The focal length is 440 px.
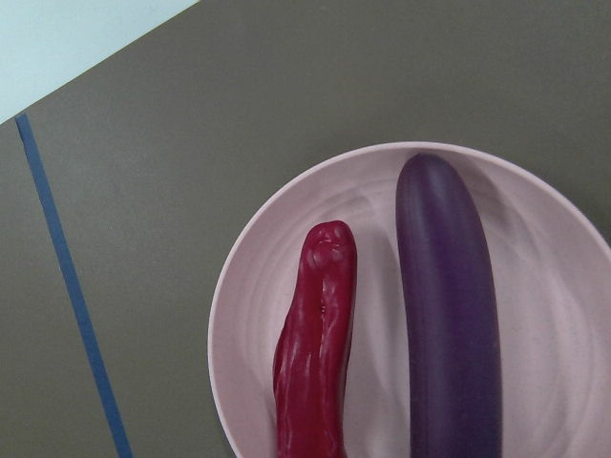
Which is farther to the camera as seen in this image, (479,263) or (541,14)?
(541,14)

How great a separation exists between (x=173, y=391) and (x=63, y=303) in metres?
0.097

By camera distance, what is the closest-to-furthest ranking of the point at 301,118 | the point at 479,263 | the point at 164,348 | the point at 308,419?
1. the point at 479,263
2. the point at 308,419
3. the point at 301,118
4. the point at 164,348

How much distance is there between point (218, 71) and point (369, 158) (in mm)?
117

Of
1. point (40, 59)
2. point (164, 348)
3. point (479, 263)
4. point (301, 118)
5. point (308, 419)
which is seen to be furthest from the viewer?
point (40, 59)

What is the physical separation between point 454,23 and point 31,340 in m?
0.328

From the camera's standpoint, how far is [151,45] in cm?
28.0

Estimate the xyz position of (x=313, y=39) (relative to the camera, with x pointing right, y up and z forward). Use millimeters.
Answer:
(5, 109, 251)

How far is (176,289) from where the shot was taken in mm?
271

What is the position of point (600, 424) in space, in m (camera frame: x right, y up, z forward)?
(0.129, -0.084, 0.192)

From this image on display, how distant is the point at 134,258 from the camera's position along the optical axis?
28.0 centimetres

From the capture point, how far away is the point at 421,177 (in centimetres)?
19.9

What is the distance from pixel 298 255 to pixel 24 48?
0.252 metres

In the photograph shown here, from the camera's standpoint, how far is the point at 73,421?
28.9cm

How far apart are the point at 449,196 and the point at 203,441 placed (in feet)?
0.657

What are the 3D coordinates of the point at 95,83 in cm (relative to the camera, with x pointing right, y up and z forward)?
(-13.8, 9.7, 29.1)

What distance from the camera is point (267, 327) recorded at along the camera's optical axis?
0.799ft

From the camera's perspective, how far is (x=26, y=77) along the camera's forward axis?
0.309m

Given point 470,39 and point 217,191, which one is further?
point 217,191

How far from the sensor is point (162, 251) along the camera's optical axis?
0.274 meters

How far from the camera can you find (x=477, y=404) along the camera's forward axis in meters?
0.178

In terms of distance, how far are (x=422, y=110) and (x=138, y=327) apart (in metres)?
0.212

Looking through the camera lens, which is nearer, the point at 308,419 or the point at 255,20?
the point at 308,419
